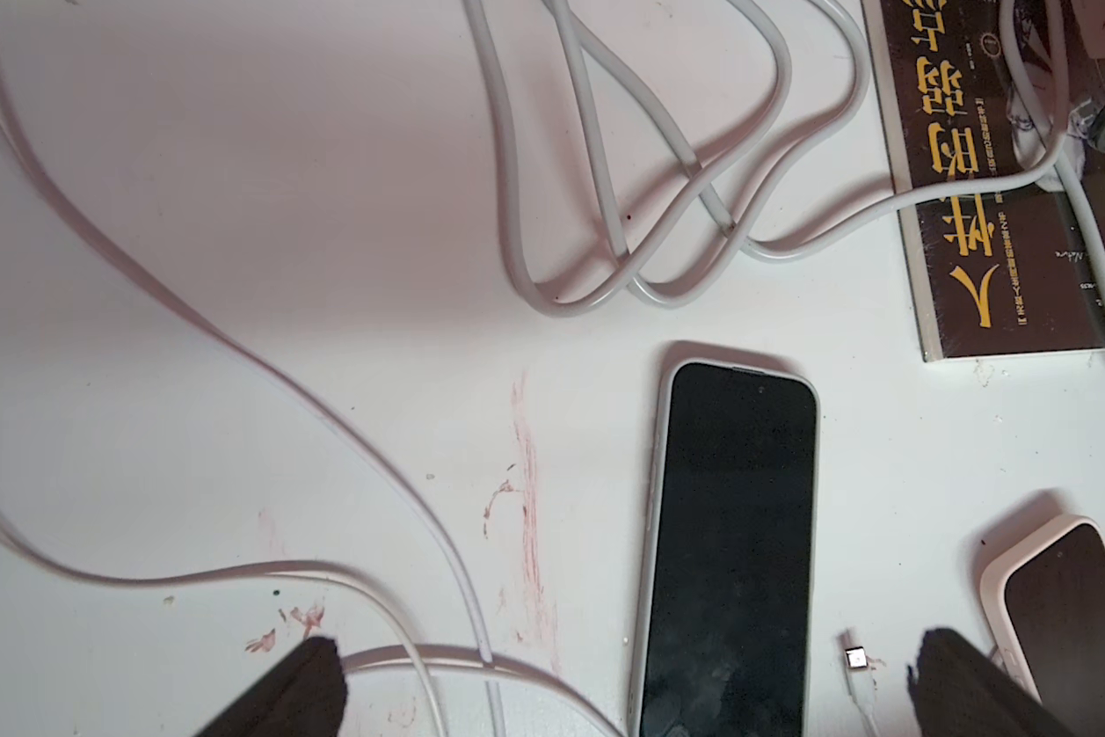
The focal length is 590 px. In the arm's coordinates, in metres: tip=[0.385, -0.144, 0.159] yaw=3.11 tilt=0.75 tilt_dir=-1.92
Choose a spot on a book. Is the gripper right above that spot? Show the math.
Book: pixel (996, 253)
Going straight down, the gripper lands at: (523, 550)
Gap right in the picture ~ 0.236 m
Gap up in the picture ~ 0.132 m
Picture right, in the arm's axes = (cos(yaw), sin(yaw)) = (cos(3.11), sin(3.11)) = (-1.000, 0.032)
Picture up, in the arm's axes = (-sin(yaw), cos(yaw)) = (-0.032, -1.000)
Move = gap right * picture right + gap up * picture up = 0.236 * (-1.000, 0.032) + 0.132 * (-0.032, -1.000) = (-0.240, -0.124) m
New position = tip + move = (0.385, -0.144) + (-0.240, -0.124) = (0.145, -0.268) m
Distance to move = sqrt((-0.240)**2 + (-0.124)**2) = 0.270 m
Lined up (within 0.02 m)? 0.270 >= 0.02, so no
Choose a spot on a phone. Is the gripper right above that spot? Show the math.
Phone: pixel (726, 590)
Going straight down, the gripper lands at: (523, 550)
Gap right in the picture ~ 0.082 m
Gap up in the picture ~ -0.016 m
Picture right, in the arm's axes = (cos(yaw), sin(yaw)) = (cos(3.11), sin(3.11)) = (-1.000, 0.032)
Picture up, in the arm's axes = (-sin(yaw), cos(yaw)) = (-0.032, -1.000)
Move = gap right * picture right + gap up * picture up = 0.082 * (-1.000, 0.032) + (-0.016) * (-0.032, -1.000) = (-0.081, 0.019) m
New position = tip + move = (0.385, -0.144) + (-0.081, 0.019) = (0.304, -0.125) m
Distance to move = sqrt((-0.081)**2 + 0.019**2) = 0.083 m
Lined up (within 0.02 m)? 0.083 >= 0.02, so no
